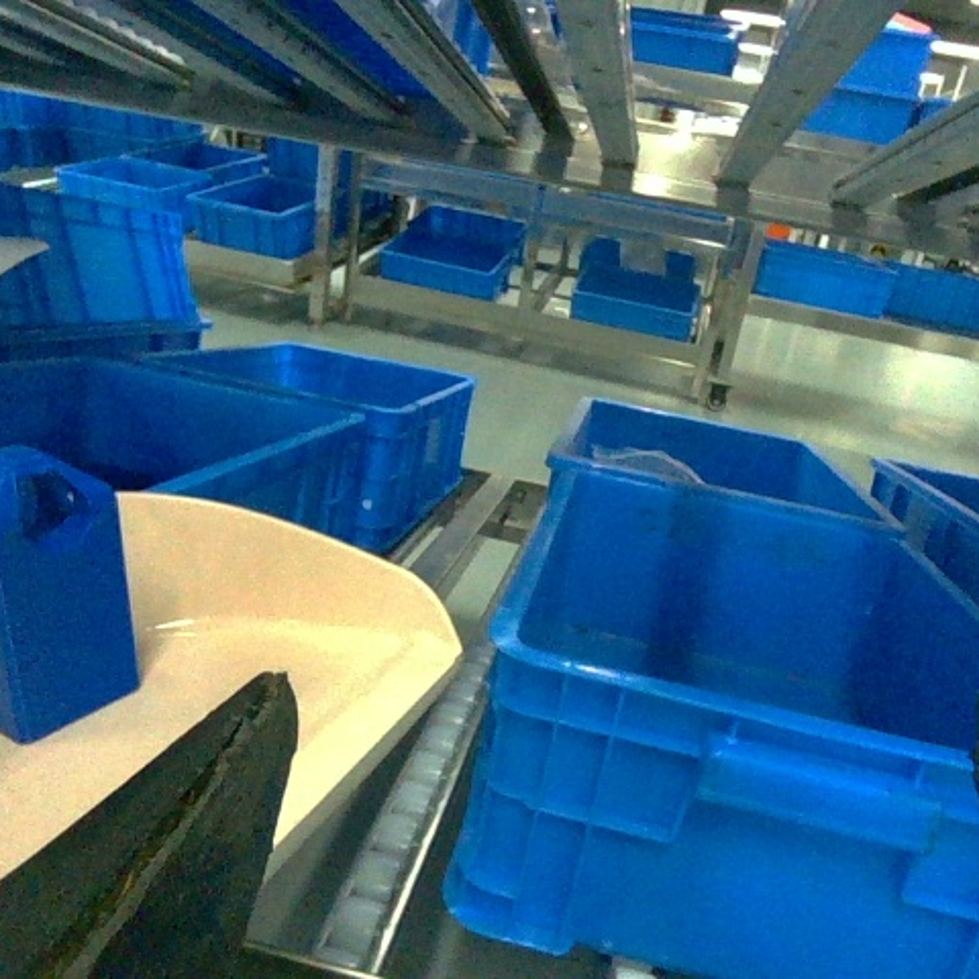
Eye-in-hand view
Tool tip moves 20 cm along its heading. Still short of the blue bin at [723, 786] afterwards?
No
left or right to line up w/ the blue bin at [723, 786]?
Right
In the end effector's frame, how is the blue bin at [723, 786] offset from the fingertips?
Right by 7.2 cm / down by 21.5 cm / forward by 17.0 cm
